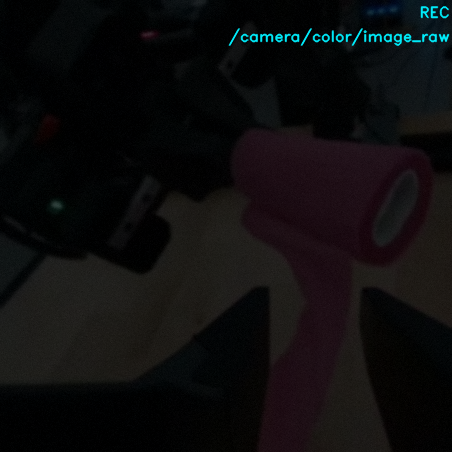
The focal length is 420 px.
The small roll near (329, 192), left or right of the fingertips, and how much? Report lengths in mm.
right 8 millimetres
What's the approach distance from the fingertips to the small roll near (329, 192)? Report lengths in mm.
approximately 43 millimetres
